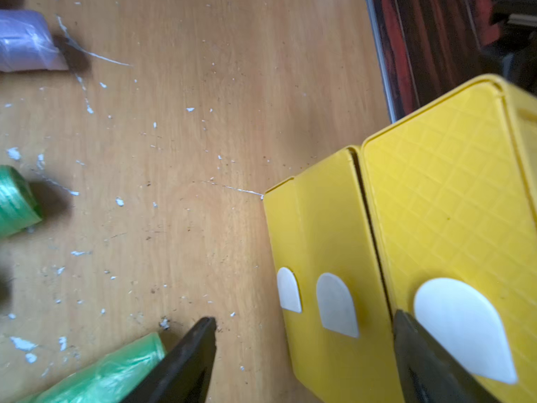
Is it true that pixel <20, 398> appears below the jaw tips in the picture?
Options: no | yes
yes
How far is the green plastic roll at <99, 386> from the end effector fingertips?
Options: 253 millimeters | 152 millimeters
152 millimeters
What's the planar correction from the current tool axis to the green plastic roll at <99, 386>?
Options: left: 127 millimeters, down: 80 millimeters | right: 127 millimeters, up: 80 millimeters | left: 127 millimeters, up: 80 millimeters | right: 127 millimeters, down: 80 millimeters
left: 127 millimeters, down: 80 millimeters
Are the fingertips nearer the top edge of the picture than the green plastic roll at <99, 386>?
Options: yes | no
yes
